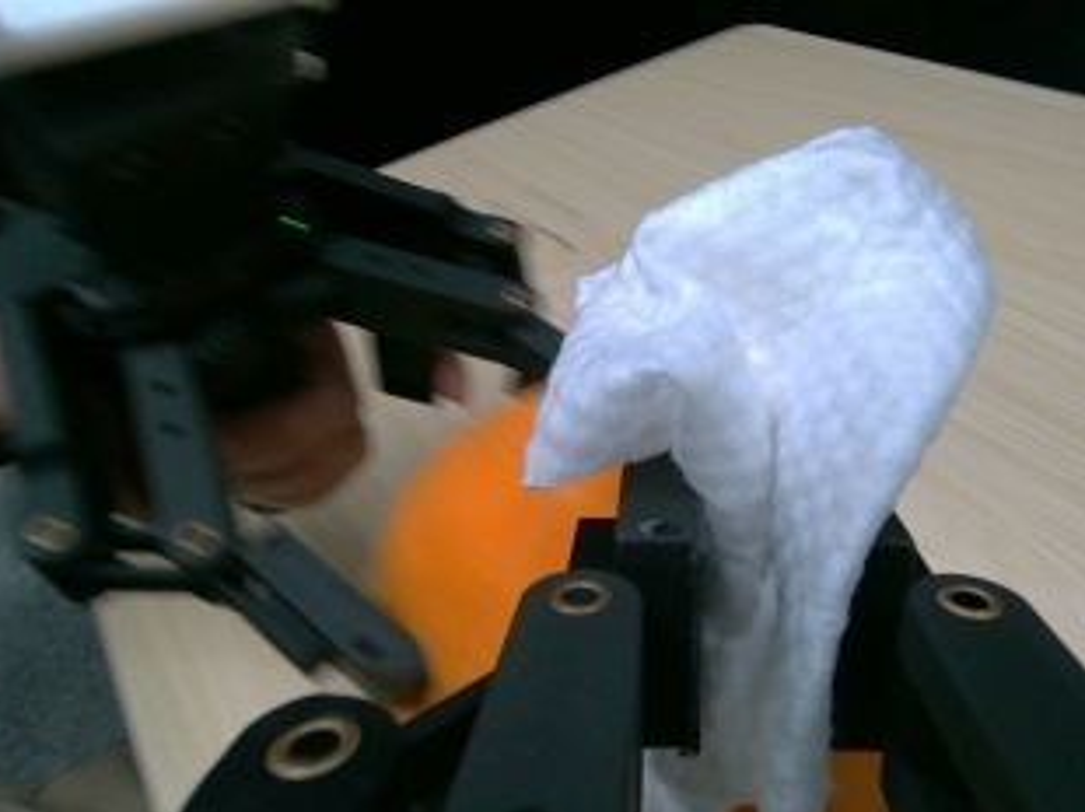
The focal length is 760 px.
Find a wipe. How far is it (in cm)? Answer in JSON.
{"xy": [775, 337], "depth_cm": 8.4}
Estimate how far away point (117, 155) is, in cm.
12.6
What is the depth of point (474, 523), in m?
0.12
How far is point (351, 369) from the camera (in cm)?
20.9
